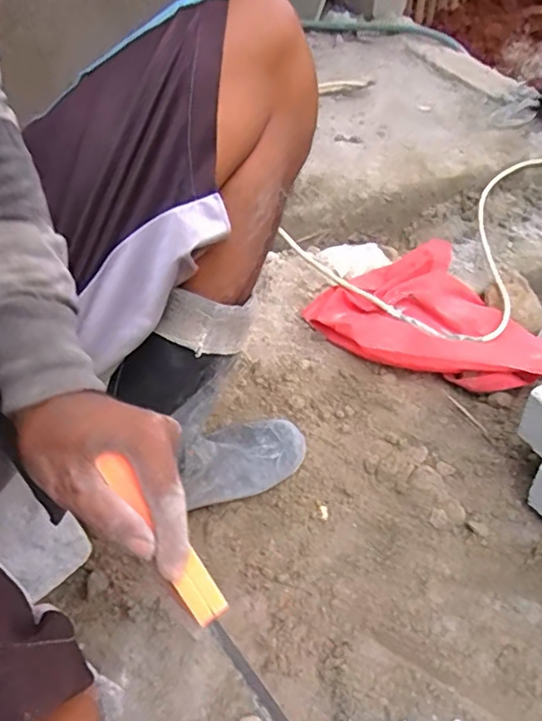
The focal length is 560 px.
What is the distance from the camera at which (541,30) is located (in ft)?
5.639

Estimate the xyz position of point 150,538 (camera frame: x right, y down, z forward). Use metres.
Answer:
(-0.070, 0.105, 0.320)

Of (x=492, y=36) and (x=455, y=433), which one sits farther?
(x=492, y=36)

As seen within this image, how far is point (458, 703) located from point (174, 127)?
548 millimetres

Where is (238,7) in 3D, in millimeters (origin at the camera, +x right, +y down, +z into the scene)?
(-23, -250, 439)

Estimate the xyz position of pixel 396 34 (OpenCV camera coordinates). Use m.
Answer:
(0.344, -0.871, 1.633)

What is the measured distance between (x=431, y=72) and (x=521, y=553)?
4.393ft

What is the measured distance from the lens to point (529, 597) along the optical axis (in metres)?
0.557

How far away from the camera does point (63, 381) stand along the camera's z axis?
0.350 meters

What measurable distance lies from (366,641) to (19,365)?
409 mm

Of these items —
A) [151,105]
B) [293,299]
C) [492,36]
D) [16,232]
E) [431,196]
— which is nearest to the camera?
[16,232]

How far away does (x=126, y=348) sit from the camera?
1.631 ft

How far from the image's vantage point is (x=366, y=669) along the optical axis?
500mm

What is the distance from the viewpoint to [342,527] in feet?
2.059

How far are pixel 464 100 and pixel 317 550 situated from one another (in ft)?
4.036

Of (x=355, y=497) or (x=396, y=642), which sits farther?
(x=355, y=497)

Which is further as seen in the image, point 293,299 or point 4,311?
point 293,299

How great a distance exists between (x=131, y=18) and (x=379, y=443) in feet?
1.912

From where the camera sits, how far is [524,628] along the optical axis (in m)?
0.529

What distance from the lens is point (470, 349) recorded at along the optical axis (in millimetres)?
801

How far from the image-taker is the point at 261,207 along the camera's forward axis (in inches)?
19.09

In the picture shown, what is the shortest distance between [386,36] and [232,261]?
4.767 ft

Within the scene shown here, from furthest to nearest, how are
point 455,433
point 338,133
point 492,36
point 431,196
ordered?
1. point 492,36
2. point 338,133
3. point 431,196
4. point 455,433
